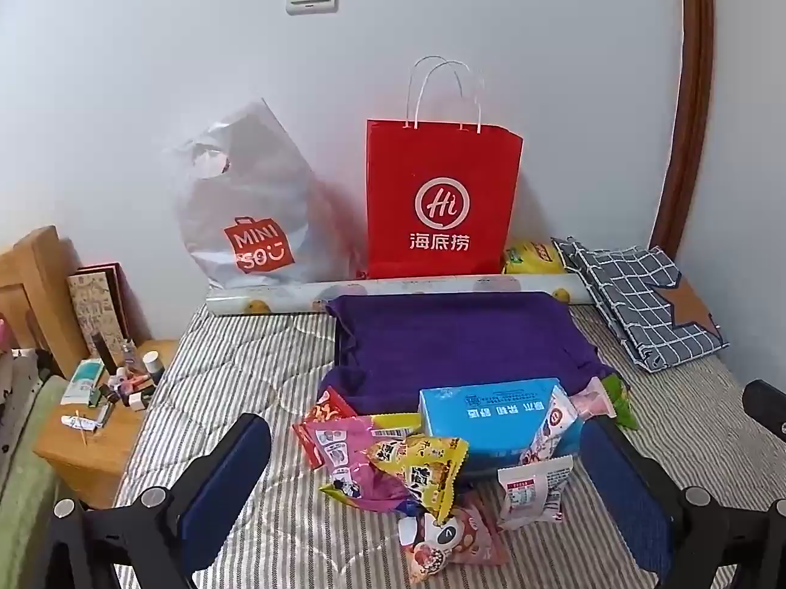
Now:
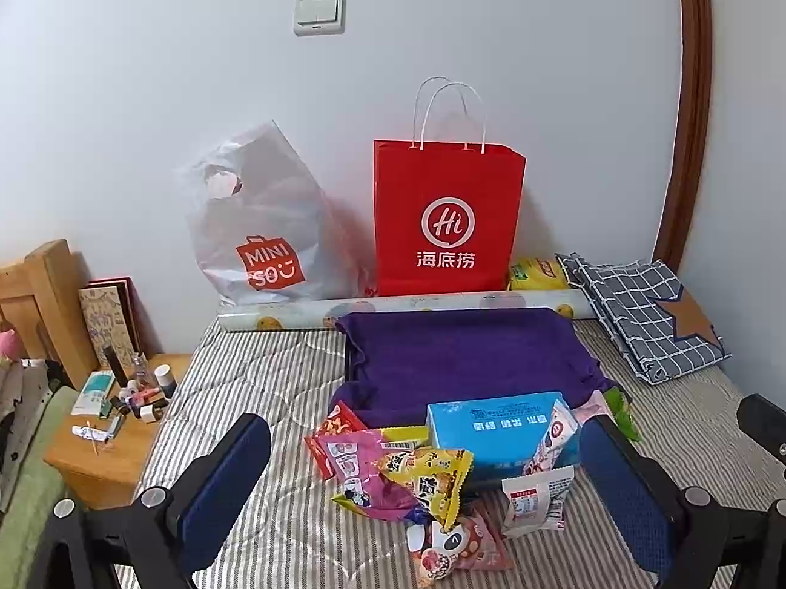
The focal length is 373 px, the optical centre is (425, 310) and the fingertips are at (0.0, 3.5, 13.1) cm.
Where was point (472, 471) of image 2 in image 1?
[466, 460]
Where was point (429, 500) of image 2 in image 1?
[422, 492]
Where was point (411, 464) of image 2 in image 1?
[402, 453]
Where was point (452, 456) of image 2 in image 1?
[445, 445]
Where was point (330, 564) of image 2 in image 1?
[319, 558]
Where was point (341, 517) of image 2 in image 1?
[330, 508]
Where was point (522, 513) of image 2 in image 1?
[518, 504]
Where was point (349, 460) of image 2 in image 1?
[337, 449]
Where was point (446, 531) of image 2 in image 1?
[439, 524]
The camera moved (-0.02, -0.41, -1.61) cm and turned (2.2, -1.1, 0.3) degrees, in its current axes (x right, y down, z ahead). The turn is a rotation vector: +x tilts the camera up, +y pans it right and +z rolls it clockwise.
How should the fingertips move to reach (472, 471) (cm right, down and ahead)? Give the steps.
In image 1: (466, 460)
Lens distortion: small
Without the rotation = (466, 460) rotated by (-2.2, 1.1, -0.3) degrees = (475, 477)
Shift in y = 477 - 471 = 6 px, too small to triangulate
Estimated depth ≈ 31.7 cm
Right of the camera ≈ 4.2 cm
Down from the camera ≈ 14.7 cm
Offset = (right, down, depth) - fingertips = (4.2, 14.7, 31.7) - (0.0, 3.5, 13.1) = (4.2, 11.2, 18.6) cm
Between the fingers? no
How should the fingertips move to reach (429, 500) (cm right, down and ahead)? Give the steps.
In image 1: (422, 492)
Lens distortion: too large to triangulate
Estimated depth ≈ 26.5 cm
Right of the camera ≈ 0.3 cm
Down from the camera ≈ 14.9 cm
Offset = (right, down, depth) - fingertips = (0.3, 14.9, 26.5) - (0.0, 3.5, 13.1) = (0.3, 11.4, 13.4) cm
Between the fingers? no
